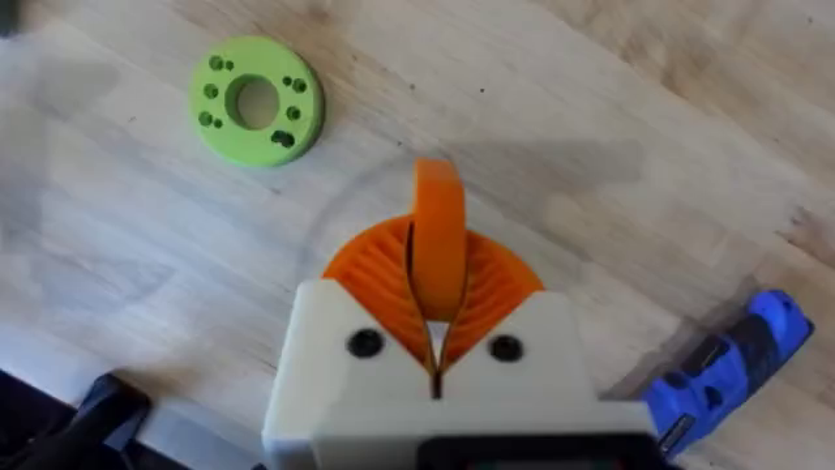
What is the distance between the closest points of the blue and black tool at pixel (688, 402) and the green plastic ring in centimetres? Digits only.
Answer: 29.9
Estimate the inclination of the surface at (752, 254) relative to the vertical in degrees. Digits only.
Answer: 90
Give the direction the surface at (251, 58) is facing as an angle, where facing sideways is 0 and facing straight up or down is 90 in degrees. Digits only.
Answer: 90
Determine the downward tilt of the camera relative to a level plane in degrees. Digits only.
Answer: 80
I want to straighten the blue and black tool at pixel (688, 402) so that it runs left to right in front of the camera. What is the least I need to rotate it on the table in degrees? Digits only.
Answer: 43
